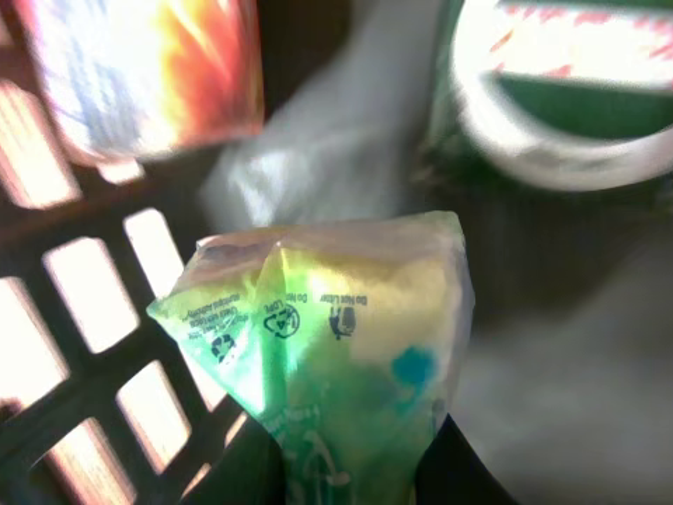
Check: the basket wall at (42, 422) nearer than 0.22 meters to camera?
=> Yes
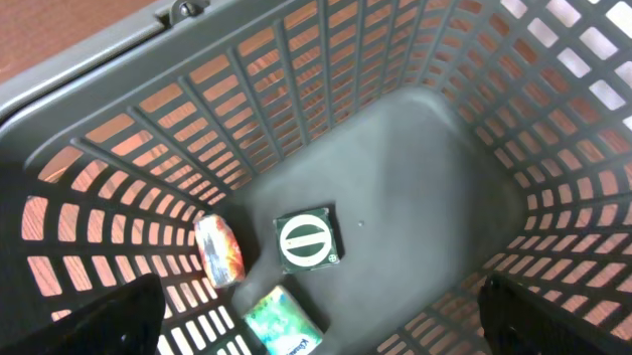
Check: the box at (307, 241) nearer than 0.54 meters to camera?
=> Yes
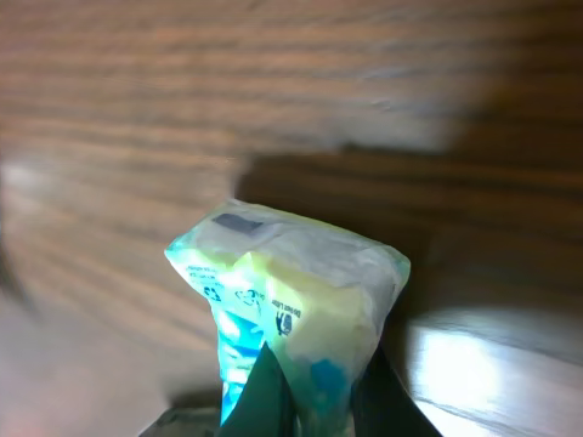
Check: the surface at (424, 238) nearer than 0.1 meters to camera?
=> Yes
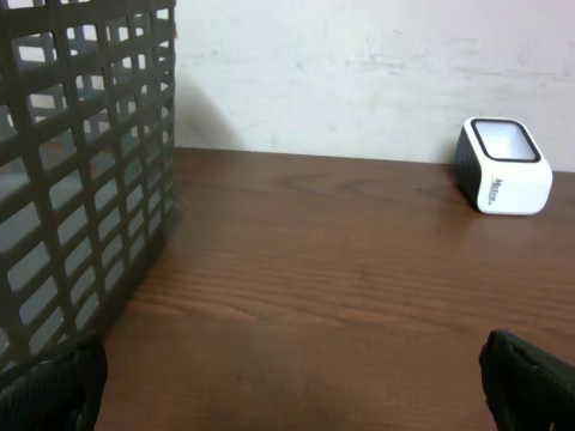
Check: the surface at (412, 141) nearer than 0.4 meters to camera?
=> No
